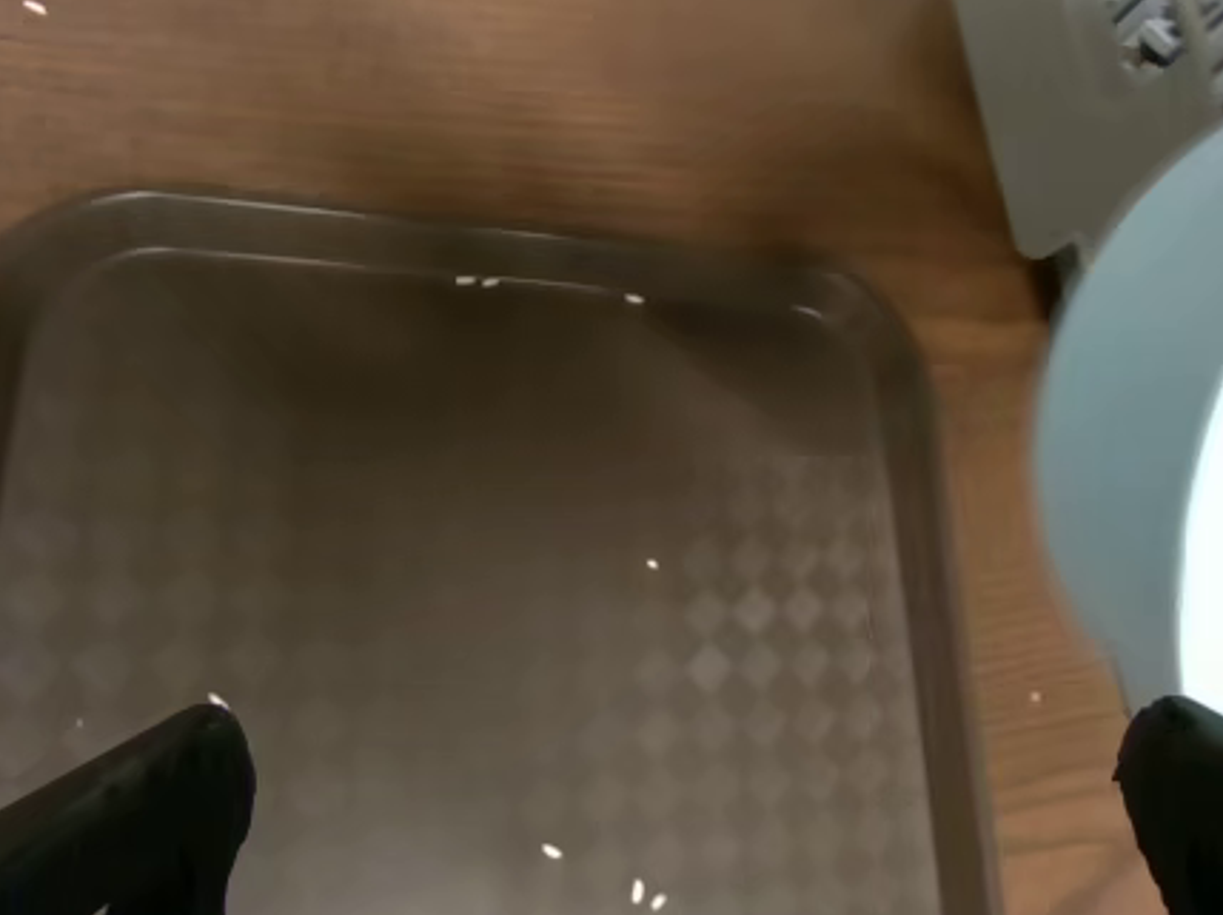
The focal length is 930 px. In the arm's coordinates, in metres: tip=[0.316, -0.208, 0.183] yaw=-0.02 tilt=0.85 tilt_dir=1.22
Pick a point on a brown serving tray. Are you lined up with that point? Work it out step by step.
Brown serving tray: at (471, 494)
Spot straight below the gripper: (452, 745)
Gap right in the picture ≈ -0.001 m
Gap up in the picture ≈ 0.074 m
Picture right, in the arm's axes = (cos(yaw), sin(yaw)) = (cos(-0.02), sin(-0.02)) = (1.000, -0.020)
Picture up, in the arm's axes = (-sin(yaw), cos(yaw)) = (0.020, 1.000)
Move = gap right × picture right + gap up × picture up = -0.001 × (1.000, -0.020) + 0.074 × (0.020, 1.000) = (0.000, 0.074) m
New position = tip + move = (0.316, -0.208) + (0.000, 0.074) = (0.316, -0.134) m
Length of the move = √(0.000² + 0.074²) = 0.074 m
Lined up (within 0.02 m)? 0.074 ≥ 0.02, so no
